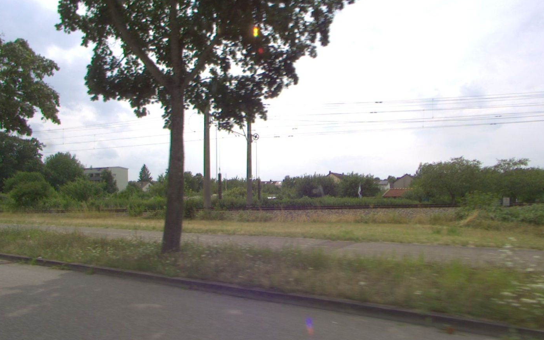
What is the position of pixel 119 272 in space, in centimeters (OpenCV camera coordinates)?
(-319, 208, 801)

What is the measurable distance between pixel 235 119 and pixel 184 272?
5.17m

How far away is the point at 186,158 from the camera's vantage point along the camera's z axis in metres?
9.53

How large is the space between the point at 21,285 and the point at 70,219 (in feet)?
67.5

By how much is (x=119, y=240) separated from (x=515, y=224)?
16255 mm

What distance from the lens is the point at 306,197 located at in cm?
3882

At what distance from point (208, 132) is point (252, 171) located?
8767 millimetres

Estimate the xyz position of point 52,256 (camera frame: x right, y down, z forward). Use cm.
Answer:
(-562, 213, 994)

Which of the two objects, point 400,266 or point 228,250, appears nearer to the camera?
point 400,266

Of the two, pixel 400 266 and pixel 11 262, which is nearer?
pixel 400 266

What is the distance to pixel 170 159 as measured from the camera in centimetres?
932

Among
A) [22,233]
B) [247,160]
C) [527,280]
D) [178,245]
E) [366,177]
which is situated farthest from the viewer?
[366,177]

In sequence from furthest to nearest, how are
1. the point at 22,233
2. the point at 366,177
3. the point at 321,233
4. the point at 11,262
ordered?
1. the point at 366,177
2. the point at 22,233
3. the point at 321,233
4. the point at 11,262

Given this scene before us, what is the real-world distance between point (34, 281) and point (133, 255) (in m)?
2.25

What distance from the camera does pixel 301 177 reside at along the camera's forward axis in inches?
1817

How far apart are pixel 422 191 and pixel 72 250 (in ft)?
113

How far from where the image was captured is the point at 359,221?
20.9 m

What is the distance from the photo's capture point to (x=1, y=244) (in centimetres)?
1203

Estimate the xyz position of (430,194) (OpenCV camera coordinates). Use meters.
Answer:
(16.48, 2.40, 39.13)

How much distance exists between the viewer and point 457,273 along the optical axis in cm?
539

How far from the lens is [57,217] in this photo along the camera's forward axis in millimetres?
26545

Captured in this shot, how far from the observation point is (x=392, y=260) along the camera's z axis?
7.10 metres

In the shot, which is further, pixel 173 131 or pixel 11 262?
pixel 11 262
